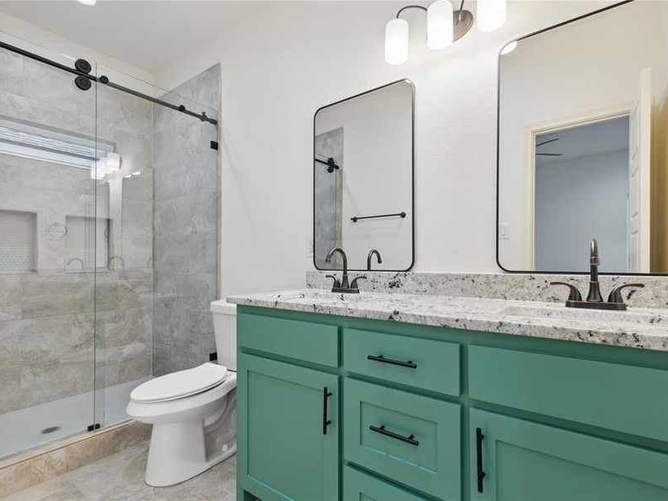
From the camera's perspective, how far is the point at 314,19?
197cm

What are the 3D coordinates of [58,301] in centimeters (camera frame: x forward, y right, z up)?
(234, -185, -34)

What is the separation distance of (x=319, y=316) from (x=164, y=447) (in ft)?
3.72

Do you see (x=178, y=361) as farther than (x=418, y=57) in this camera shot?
Yes

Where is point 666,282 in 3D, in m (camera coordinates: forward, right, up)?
(1.08, 1.02, -0.10)

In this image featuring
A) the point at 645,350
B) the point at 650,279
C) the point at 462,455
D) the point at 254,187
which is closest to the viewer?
the point at 645,350

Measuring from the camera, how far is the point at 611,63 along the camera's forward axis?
1.19 meters

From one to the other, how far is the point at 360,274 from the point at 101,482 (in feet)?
5.27

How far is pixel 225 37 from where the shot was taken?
97.3 inches

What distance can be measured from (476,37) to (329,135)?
0.80 metres

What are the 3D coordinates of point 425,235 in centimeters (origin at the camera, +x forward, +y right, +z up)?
(158, 41, 7)

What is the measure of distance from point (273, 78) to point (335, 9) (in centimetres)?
53

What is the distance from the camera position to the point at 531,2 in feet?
4.42

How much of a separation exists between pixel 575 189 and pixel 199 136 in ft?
7.66

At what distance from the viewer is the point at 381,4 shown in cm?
170

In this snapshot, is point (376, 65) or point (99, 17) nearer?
point (376, 65)

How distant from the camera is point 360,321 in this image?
113cm

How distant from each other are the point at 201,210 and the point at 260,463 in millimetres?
1767

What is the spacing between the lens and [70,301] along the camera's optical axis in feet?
7.80

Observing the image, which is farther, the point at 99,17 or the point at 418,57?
the point at 99,17

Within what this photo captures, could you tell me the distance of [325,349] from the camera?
1192 millimetres

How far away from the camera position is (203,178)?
2571mm

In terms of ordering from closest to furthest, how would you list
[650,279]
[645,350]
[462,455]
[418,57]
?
[645,350], [462,455], [650,279], [418,57]
